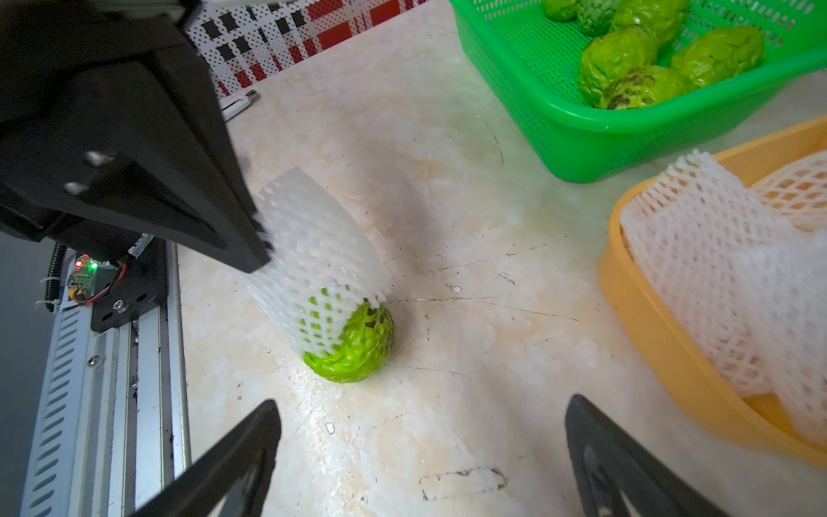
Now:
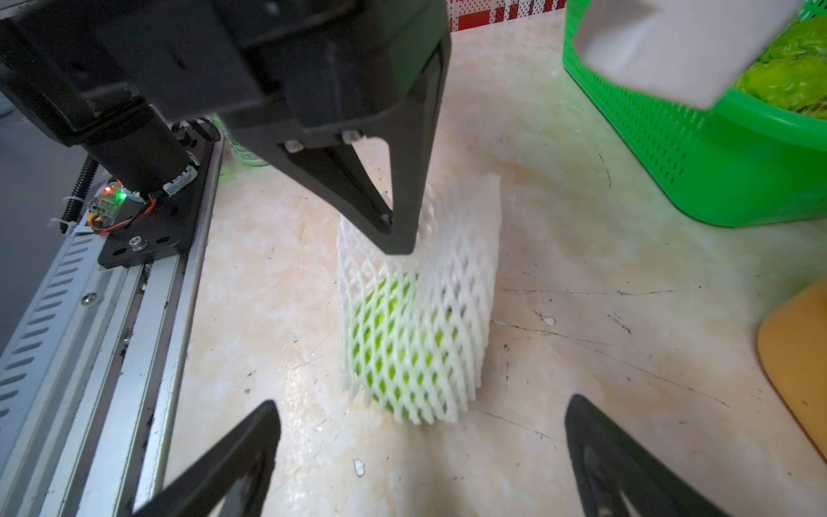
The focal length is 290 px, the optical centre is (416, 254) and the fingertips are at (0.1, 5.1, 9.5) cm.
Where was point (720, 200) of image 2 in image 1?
[574, 166]
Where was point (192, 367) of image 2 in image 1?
[193, 391]
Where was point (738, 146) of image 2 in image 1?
[565, 129]
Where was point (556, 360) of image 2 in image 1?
[462, 317]
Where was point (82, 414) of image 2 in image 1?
[117, 447]
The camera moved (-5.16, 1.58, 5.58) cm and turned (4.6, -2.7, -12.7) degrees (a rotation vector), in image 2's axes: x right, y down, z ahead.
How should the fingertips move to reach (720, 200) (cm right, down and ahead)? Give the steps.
Same point in image 1: (574, 166)
Lens distortion: small
Without the rotation = (574, 166) rotated by (-4.6, 2.7, 12.7) degrees = (603, 227)
Shift in x = 603 - 720 = -117 px
Pixels from centre = 603 - 416 = 187 px
Depth = (focal length × move right - pixels from centre × move ahead) / shift = (290 × (-5.16) - 187 × 5.58) / (-117) = (-1496.4 - 1043.46) / (-117) = -2539.86 / (-117) = 21.7 cm
Right of the camera ≈ 22.8 cm
Down from the camera ≈ -3.8 cm
From the fingertips = (right, down, depth) - fingertips = (22.8, -3.8, 21.7) - (0.1, 5.1, 9.5) = (22.7, -8.9, 12.2) cm
Between the fingers? no
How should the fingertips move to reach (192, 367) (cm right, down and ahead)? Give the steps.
Same point in image 1: (193, 391)
Lens distortion: small, but non-square pixels can throw off triangulation
Estimated depth ≈ 19.8 cm
Right of the camera ≈ -15.3 cm
Down from the camera ≈ 7.2 cm
From the fingertips = (right, down, depth) - fingertips = (-15.3, 7.2, 19.8) - (0.1, 5.1, 9.5) = (-15.4, 2.1, 10.3) cm
Between the fingers? no
